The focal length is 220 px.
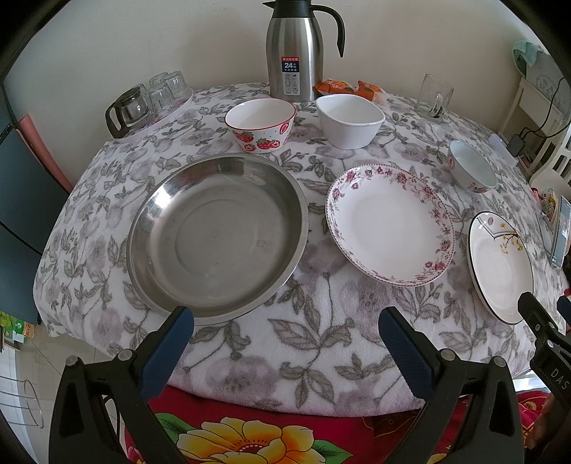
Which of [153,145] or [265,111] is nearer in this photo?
[265,111]

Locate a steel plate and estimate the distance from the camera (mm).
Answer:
[218,236], 270 mm

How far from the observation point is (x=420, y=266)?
0.23 m

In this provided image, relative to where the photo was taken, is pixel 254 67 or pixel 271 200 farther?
pixel 254 67

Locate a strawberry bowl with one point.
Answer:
[261, 125]

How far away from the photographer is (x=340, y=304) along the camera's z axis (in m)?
0.22

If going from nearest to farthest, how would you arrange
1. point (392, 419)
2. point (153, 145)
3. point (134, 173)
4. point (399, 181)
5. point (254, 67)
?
point (392, 419), point (399, 181), point (134, 173), point (153, 145), point (254, 67)

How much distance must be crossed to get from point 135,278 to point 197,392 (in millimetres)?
147

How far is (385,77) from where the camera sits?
0.44 m

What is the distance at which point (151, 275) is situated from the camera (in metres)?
0.24

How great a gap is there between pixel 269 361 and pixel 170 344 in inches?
5.85

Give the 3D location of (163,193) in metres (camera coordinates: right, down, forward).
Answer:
(-0.176, -0.076, 0.280)

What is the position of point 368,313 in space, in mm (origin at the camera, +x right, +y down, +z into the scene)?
(90, 74, 217)

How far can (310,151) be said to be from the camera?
13.20 inches

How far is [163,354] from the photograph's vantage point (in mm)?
71

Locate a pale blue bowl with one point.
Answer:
[471, 170]

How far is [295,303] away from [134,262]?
0.664 ft

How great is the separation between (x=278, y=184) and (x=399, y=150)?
0.797 ft

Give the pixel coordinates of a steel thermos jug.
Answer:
(296, 50)

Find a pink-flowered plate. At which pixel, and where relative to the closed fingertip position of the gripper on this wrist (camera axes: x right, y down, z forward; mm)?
(391,223), offset (140, -63, 132)

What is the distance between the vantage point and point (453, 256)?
0.779ft

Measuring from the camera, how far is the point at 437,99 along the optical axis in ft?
1.06

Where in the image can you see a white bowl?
(350, 120)
